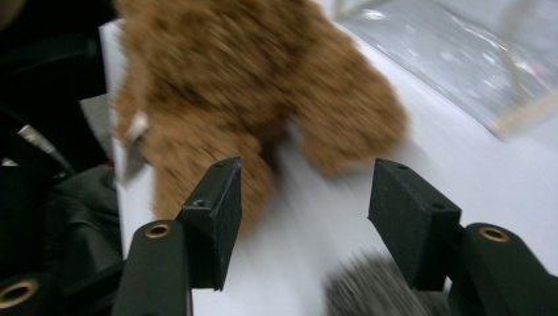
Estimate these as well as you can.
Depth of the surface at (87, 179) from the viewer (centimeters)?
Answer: 38.1 centimeters
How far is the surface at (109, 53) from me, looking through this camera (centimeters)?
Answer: 43.6 centimeters
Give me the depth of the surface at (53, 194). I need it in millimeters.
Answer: 361 millimeters
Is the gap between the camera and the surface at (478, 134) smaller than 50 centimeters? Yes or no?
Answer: Yes
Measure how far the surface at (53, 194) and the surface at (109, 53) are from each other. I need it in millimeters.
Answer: 222 millimeters
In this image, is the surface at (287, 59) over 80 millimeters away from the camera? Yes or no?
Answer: Yes
